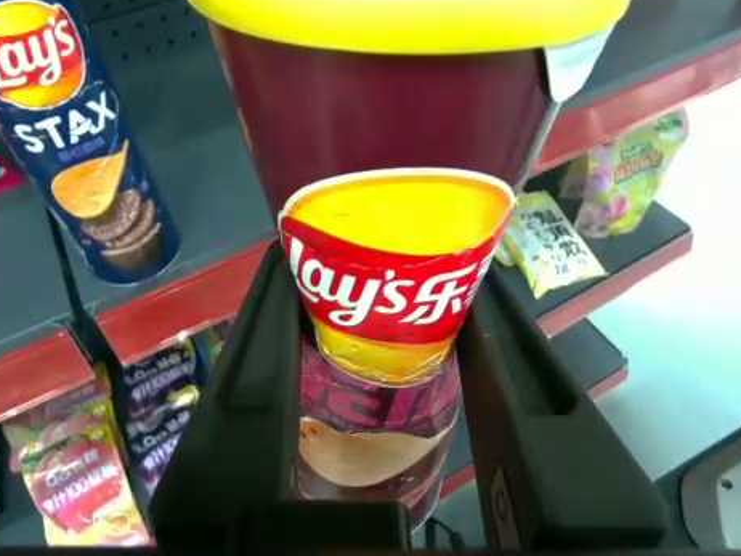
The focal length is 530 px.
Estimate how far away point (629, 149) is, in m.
0.801
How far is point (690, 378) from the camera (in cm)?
129.8
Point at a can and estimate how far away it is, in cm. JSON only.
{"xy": [7, 26], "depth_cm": 22.4}
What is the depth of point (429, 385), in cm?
11.4
